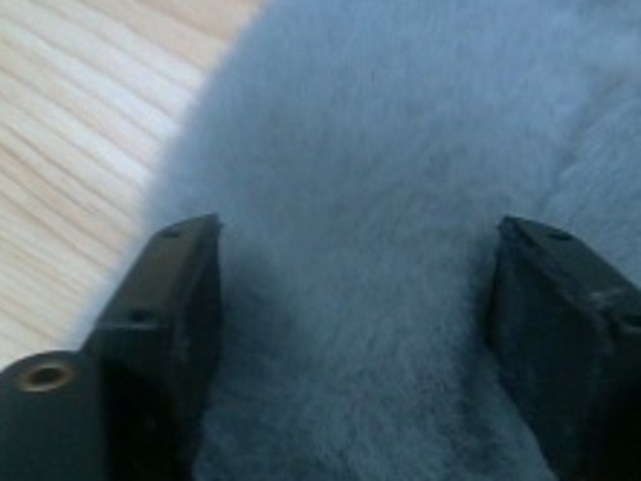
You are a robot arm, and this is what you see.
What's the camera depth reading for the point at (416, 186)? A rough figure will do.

I'd say 99 millimetres.

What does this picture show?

A close-up of soft, fuzzy blue-grey fabric on a pale wood-grain surface, with two dark gripper fingers in the foreground.

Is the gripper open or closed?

The gripper is open, with its fingers apart.

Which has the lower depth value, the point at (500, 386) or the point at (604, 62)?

The point at (500, 386) is the nearer one.

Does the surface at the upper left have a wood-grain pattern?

Yes, it has a striped wood-grain pattern.

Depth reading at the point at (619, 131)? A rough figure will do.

Estimated at 106 millimetres.

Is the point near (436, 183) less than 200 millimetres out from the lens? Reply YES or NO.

YES

